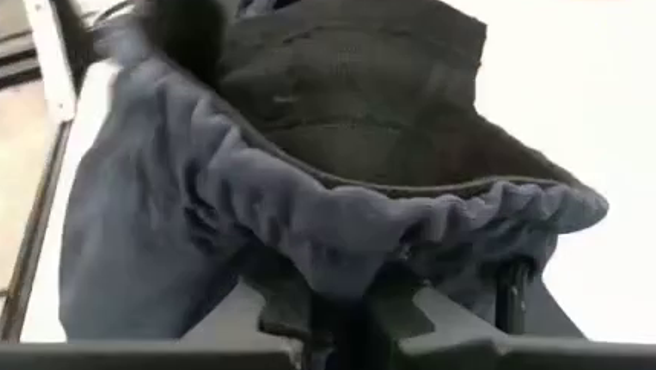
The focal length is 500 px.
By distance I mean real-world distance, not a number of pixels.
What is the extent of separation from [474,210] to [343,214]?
0.88 inches

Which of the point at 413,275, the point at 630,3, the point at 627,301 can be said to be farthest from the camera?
the point at 630,3

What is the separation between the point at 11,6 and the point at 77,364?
11.755ft

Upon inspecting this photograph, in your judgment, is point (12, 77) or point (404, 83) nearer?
point (404, 83)

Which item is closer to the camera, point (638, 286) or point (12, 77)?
point (638, 286)

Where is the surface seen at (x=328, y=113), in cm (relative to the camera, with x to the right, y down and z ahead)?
(0.0, -1.5, 10.6)

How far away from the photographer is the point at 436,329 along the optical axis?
0.06 metres

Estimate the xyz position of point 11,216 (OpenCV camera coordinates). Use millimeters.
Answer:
(-1125, 114, 1656)

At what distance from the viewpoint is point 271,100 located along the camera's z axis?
10.5cm

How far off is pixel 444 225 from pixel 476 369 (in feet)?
0.13

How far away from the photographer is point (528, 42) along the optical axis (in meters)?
0.50

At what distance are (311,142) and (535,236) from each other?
4.6cm

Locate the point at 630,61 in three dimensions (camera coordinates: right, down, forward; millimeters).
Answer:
(265, -109, 460)

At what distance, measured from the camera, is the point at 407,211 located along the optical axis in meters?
0.08

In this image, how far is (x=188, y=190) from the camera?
0.09 meters

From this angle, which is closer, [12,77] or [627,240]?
[627,240]

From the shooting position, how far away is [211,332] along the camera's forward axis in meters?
0.06

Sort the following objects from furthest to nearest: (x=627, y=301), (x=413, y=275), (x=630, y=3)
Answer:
(x=630, y=3) → (x=627, y=301) → (x=413, y=275)

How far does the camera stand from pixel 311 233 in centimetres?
8.0

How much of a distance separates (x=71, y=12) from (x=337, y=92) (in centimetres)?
56.8

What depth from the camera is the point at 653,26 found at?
490 millimetres

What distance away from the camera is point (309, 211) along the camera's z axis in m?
0.08

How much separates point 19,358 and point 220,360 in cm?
1.4
